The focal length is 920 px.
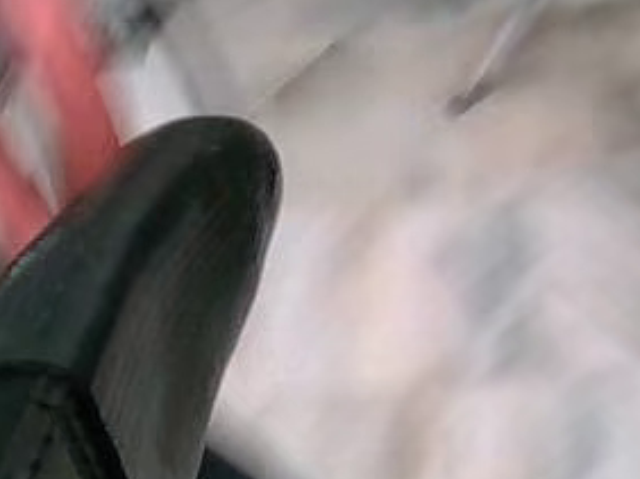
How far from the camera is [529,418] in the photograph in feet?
3.17

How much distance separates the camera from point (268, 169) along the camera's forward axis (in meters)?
0.10

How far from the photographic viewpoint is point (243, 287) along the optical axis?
0.311ft

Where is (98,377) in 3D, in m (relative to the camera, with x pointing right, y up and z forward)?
(-0.014, -0.009, 0.063)

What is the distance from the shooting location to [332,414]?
0.98 m

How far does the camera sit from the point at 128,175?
8.1cm

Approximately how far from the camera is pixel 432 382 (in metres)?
1.00

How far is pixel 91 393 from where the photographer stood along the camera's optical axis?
63 mm

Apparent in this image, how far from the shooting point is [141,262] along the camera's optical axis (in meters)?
0.07

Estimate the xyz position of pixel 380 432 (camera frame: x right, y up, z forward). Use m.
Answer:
(0.066, -0.206, 0.970)

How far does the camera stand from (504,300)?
1.05m
